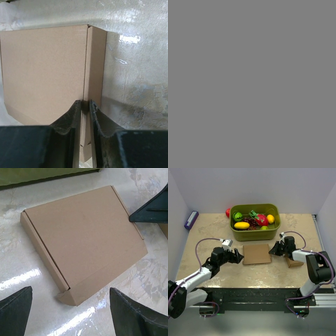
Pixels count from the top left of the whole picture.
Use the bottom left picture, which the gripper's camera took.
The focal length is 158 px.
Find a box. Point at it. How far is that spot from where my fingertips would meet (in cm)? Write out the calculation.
Where the fingertips would meet: at (70, 290), depth ≈ 14.8 cm
Box: at (84, 239), depth ≈ 25.7 cm
Forward = object depth - fingertip depth = 25.7 - 14.8 = 10.9 cm
Right of the fingertips ≈ 1.7 cm
Down from the fingertips ≈ -6.6 cm
Total distance = √(forward² + right² + down²) = √(10.9² + 1.7² + (-6.6)²) = 12.9 cm
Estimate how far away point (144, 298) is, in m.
0.33
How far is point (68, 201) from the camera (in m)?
0.26
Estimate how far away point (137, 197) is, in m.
0.40
